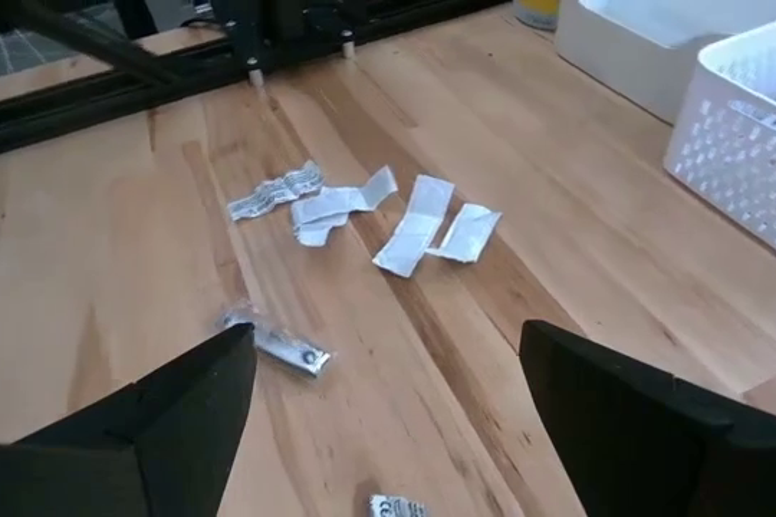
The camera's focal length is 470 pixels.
### how far away is the white perforated basket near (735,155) from the camera in this shot
Measure in millimeters. Use a full sentence.
Seen from the camera, the white perforated basket lies at a depth of 289 mm.

### Q: Based on the wrist camera image, which vertical direction must the end effector shift to point directly at the white perforated basket? Use a full sentence.
From the wrist cam's viewpoint, getting the tool on the white perforated basket means going up.

### Left of the end effector or right of it, where's the white perforated basket? Use a full sentence.
Relative to my fingers, the white perforated basket is on my right.

